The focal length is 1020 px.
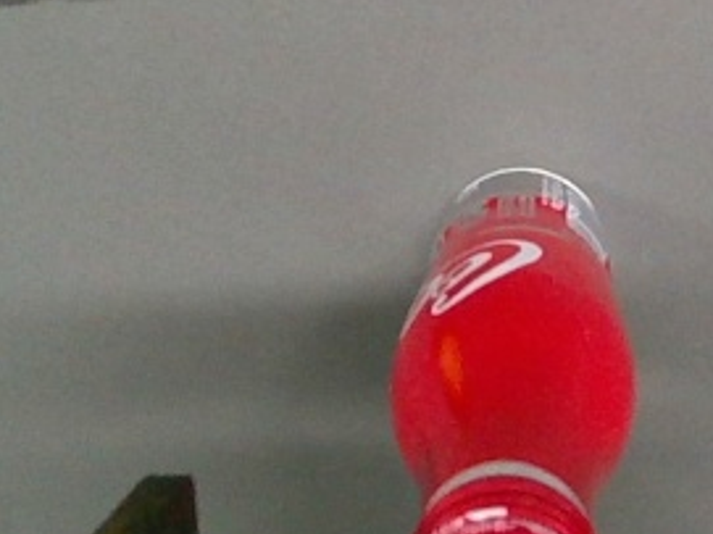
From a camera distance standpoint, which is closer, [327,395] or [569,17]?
[569,17]

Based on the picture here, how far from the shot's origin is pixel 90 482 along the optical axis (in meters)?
0.36

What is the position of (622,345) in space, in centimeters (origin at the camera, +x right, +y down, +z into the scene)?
(5.4, 1.6, 20.3)

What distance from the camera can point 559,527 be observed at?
0.14 metres

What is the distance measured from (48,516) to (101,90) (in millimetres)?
143

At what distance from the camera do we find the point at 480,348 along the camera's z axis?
188mm

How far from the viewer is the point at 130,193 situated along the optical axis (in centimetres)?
32.5

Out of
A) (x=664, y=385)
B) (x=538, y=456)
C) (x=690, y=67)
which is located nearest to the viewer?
(x=538, y=456)

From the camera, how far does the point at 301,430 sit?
34.0cm

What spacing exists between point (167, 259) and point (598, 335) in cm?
17.0

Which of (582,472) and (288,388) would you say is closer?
(582,472)

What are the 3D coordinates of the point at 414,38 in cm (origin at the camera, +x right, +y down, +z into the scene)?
(1.7, -6.8, 29.7)

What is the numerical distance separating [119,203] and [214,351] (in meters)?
0.05

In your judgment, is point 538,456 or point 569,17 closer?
point 538,456

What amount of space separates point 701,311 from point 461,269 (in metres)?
0.13

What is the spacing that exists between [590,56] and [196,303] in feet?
0.47

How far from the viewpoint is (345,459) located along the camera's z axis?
0.34 metres

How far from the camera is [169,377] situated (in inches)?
13.44

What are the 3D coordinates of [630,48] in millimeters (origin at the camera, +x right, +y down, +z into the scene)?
(80, -64, 288)

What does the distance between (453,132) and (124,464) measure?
15.3 centimetres

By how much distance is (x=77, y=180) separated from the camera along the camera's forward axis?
32.6cm

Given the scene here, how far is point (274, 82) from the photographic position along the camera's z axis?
30.7cm

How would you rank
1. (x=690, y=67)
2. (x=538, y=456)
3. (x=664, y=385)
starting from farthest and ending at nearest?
(x=664, y=385), (x=690, y=67), (x=538, y=456)
